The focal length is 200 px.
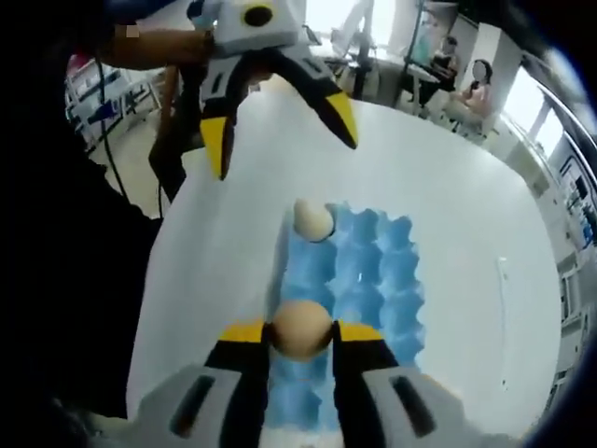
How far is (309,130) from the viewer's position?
0.353 metres

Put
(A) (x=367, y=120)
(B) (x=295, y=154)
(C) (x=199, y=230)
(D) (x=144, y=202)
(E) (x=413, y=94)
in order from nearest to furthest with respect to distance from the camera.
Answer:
(C) (x=199, y=230) < (B) (x=295, y=154) < (A) (x=367, y=120) < (D) (x=144, y=202) < (E) (x=413, y=94)

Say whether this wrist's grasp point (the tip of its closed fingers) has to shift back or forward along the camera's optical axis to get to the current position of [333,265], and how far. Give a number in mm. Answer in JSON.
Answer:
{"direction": "forward", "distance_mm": 54}

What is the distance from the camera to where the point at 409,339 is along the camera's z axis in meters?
0.148

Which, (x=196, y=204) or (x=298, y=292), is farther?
(x=196, y=204)

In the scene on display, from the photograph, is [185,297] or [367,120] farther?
[367,120]

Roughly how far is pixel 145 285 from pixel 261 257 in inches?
6.66

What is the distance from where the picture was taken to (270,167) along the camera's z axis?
293mm

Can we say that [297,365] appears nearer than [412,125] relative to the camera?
Yes

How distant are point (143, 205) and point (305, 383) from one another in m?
1.530

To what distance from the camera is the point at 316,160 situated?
0.305 meters

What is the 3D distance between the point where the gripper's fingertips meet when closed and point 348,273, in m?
0.068

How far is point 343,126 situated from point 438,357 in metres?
0.273

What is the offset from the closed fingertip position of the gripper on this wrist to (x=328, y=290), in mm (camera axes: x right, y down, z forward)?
(13, -2, 38)

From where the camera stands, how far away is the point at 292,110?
397 millimetres

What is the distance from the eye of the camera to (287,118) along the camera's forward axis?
0.377 meters

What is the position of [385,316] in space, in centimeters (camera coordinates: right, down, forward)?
(8.0, 8.2, 16.0)

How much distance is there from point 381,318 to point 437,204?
0.230m

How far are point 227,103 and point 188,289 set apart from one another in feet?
0.651

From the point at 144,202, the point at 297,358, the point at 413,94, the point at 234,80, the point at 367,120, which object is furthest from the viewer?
the point at 413,94

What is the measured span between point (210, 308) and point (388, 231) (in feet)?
0.733

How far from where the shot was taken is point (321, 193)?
10.59 inches

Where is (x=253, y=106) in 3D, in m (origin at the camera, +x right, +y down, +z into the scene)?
(-0.119, -0.306, 0.409)

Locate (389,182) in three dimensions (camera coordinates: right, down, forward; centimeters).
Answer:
(14.3, -7.7, 28.9)

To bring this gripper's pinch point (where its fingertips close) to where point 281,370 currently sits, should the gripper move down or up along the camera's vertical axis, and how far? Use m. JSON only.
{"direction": "down", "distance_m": 0.065}

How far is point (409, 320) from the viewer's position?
162mm

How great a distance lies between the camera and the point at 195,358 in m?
0.156
